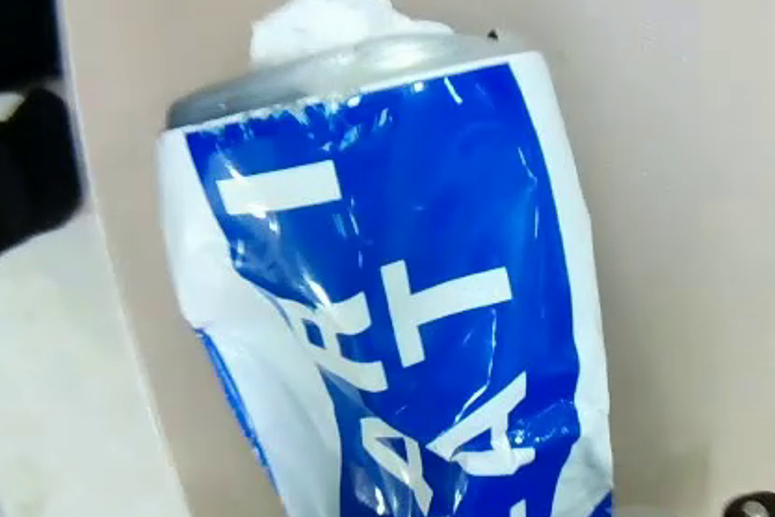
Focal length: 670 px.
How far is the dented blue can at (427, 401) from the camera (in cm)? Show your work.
Actual span ≈ 5.4 cm
Opposite edges: (241, 423), (607, 380)
Apparent span = √((607 - 241)² + (423 - 380)²) = 369 px
Depth = focal length × actual span / apparent span = 670 × 5.4 / 369 = 9.8 cm
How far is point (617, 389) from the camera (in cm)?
13.8
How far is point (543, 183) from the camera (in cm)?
9.0
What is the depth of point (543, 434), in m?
0.096
